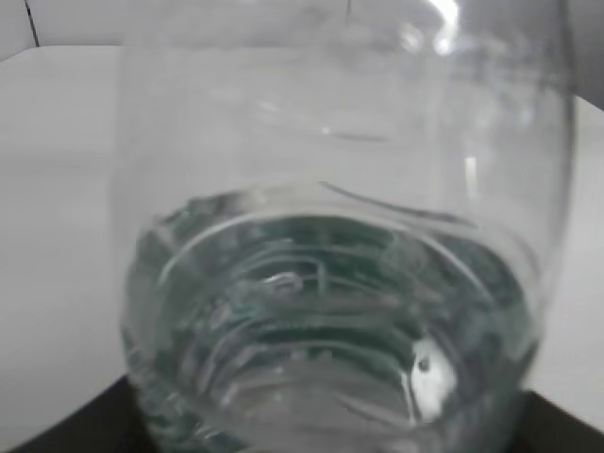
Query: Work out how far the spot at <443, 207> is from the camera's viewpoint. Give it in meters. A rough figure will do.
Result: 0.29 m
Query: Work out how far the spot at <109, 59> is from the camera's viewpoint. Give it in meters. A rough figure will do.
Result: 0.54 m
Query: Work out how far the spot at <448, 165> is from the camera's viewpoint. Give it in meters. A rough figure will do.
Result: 0.33 m
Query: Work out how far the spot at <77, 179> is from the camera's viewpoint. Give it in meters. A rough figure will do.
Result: 0.31 m
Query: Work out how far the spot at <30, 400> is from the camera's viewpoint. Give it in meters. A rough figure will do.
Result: 0.17 m
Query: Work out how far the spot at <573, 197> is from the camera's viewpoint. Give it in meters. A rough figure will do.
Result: 0.30 m
